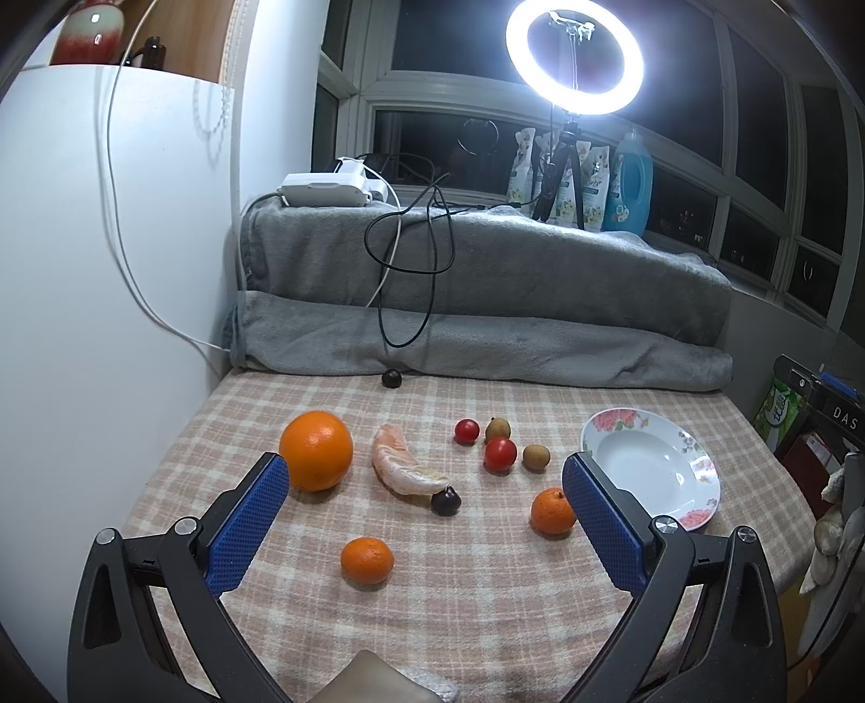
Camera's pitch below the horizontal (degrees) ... 29
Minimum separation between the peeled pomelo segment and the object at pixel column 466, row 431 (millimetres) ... 51
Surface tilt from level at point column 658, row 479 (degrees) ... 2
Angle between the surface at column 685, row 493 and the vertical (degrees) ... 59
